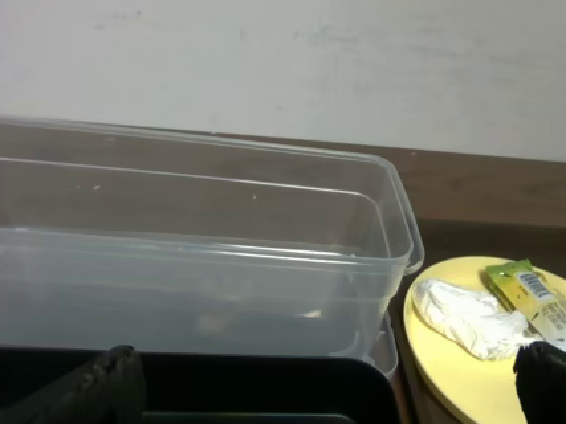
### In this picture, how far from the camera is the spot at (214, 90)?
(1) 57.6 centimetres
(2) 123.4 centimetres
1

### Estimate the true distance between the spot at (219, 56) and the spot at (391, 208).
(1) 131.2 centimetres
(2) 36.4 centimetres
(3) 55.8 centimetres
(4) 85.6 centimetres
2

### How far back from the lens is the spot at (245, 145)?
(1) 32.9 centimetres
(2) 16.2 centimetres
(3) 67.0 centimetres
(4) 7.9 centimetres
1

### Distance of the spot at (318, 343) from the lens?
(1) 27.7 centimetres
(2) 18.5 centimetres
1

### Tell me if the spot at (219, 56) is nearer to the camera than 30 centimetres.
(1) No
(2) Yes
1

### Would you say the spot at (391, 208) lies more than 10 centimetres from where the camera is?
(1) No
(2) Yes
2

